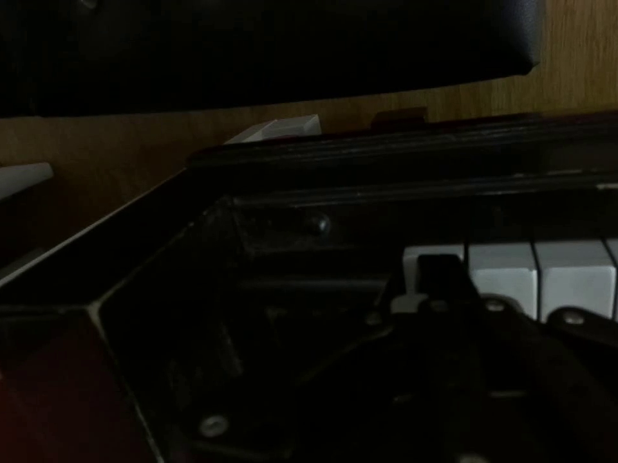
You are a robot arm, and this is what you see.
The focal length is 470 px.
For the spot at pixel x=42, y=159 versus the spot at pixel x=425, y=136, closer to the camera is the spot at pixel x=425, y=136.
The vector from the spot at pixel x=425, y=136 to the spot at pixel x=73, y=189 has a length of 1.128m.
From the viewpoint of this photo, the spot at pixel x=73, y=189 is 1.159m away.
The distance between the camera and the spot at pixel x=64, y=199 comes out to 1.178m.
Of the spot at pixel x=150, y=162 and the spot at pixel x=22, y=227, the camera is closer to the spot at pixel x=150, y=162.
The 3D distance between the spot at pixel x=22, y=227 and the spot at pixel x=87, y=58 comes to 0.941m.
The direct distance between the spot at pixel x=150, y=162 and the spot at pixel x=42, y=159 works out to 0.273m.
